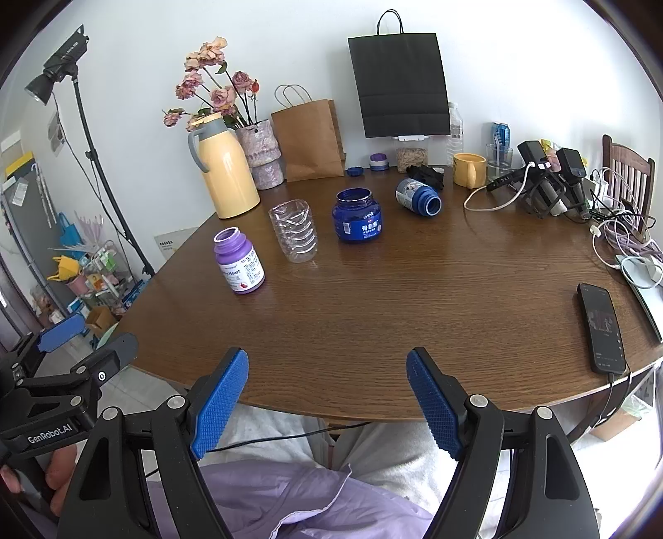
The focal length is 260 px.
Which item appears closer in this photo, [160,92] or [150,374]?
[150,374]

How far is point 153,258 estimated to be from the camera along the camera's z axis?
54.37 inches

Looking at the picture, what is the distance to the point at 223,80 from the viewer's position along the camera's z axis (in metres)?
0.66

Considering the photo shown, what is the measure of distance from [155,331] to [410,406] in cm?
42.9

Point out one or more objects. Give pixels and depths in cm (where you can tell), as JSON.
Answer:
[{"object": "blue bottle", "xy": [417, 196], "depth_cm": 45.9}, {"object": "yellow mug", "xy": [468, 170], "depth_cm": 52.1}, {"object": "clear ribbed plastic cup", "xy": [295, 231]}, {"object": "phone", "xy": [603, 328]}]

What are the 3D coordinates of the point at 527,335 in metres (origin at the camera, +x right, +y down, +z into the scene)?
(0.246, 0.067, 0.238)

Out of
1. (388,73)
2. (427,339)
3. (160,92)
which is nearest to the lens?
(427,339)

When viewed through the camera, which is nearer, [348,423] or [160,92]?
[348,423]

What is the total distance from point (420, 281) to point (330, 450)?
0.34 metres

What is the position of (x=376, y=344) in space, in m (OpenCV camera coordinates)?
(0.056, 0.074, 0.288)

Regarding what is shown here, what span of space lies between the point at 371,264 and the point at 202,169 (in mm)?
523

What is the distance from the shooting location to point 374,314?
0.32 metres

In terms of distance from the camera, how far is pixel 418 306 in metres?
0.32

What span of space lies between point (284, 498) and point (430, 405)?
229mm

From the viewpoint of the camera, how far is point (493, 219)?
0.44 metres

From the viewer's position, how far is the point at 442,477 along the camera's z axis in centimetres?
23.3

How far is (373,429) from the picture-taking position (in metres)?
0.35

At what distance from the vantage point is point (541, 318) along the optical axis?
0.25 metres
